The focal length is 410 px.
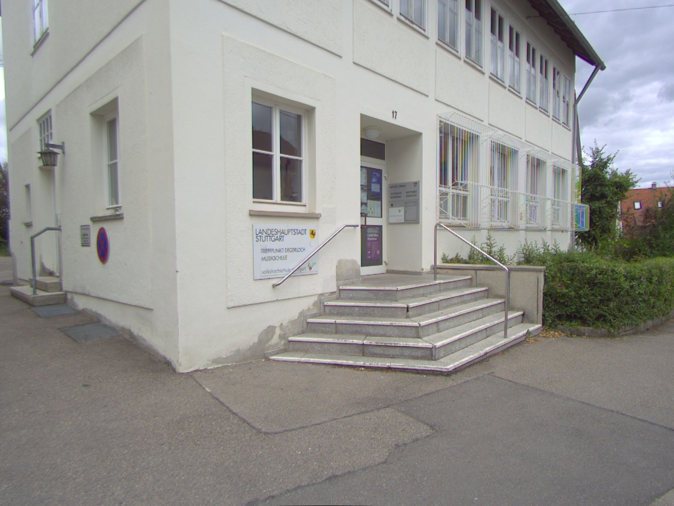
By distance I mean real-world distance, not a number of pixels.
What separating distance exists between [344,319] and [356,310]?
1.08 feet

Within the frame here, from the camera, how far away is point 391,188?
8156mm

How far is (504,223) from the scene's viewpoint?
30.2 feet

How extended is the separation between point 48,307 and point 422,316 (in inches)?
231

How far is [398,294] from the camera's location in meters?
6.03

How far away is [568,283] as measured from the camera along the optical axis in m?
7.34

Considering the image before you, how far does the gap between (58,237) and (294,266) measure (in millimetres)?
4415

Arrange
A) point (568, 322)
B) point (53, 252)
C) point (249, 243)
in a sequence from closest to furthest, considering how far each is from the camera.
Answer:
point (249, 243) < point (568, 322) < point (53, 252)

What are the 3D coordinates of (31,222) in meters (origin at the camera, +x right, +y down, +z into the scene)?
(-6.19, -0.59, 8.30)

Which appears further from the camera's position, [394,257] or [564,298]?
[394,257]

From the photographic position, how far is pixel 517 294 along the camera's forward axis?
7.23 metres

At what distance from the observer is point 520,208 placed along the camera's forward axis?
452 inches

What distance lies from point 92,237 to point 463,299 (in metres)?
5.72

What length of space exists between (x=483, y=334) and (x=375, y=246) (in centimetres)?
292

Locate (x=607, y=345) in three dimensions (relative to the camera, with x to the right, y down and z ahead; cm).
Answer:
(407, 134, 631)

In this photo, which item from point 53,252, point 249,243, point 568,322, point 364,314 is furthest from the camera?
point 53,252

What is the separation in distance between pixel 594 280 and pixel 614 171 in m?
16.5

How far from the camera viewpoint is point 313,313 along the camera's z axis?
585 cm

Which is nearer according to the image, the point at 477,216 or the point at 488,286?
the point at 488,286

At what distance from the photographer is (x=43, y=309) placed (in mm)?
6455

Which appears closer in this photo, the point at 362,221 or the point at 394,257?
the point at 362,221

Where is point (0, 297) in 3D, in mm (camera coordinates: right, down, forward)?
(-6250, 784, 7584)

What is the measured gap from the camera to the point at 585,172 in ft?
64.3
